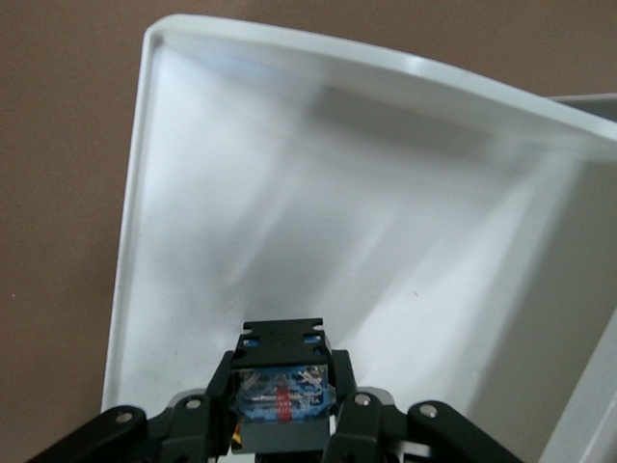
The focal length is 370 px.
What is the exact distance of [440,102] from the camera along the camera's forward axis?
5.97 inches

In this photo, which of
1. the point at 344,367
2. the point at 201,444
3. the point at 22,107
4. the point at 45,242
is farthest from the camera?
the point at 45,242

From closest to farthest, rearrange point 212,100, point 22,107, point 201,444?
point 201,444, point 212,100, point 22,107

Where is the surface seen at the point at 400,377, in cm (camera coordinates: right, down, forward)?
(5.3, 8.6, 22.0)

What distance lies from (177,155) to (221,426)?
113 mm

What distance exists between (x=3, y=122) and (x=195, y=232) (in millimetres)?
120

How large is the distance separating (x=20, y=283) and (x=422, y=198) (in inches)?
9.20

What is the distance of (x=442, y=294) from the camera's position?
210mm

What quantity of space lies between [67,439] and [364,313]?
0.514ft

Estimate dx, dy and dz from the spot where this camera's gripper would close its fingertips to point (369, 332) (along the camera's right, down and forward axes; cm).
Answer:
(4.6, -0.1, 5.8)

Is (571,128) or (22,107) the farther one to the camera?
(22,107)

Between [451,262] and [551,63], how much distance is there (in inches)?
6.35

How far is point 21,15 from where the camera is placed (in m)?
0.176

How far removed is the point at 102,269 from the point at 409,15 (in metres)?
0.236

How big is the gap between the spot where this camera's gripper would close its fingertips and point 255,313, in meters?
0.051

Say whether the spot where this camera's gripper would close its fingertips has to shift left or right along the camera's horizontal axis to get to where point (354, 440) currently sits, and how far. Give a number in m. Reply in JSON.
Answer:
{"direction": "right", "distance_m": 0.021}

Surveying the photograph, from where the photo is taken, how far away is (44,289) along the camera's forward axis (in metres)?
0.217

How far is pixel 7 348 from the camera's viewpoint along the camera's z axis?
0.729 ft

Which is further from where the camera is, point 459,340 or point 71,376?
point 71,376

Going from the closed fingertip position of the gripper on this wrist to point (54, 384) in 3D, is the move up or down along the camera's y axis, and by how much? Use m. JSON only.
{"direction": "down", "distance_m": 0.037}

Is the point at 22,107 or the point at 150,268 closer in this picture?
the point at 150,268

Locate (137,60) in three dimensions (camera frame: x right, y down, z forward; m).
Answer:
(-0.090, -0.090, 0.193)

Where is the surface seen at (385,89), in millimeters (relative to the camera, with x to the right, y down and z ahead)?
(30, -58, 150)

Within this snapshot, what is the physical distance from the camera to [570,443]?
137 mm

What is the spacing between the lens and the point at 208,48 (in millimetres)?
131

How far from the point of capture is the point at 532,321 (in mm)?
179

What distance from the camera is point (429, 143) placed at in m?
0.193
